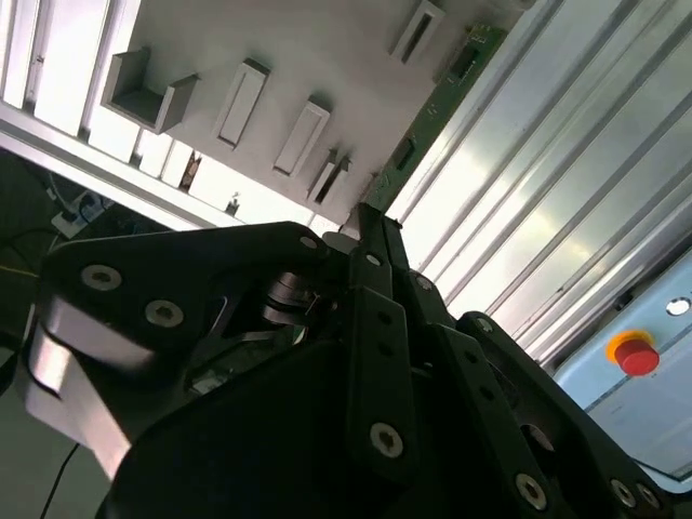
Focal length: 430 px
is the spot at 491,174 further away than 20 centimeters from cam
Yes.
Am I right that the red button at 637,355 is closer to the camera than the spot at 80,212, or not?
Yes.
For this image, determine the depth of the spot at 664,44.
Approximately 27.2 centimeters.
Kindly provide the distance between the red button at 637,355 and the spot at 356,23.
Approximately 32.4 centimeters.
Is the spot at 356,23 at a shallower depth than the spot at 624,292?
Yes.
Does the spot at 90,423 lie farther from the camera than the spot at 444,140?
No.
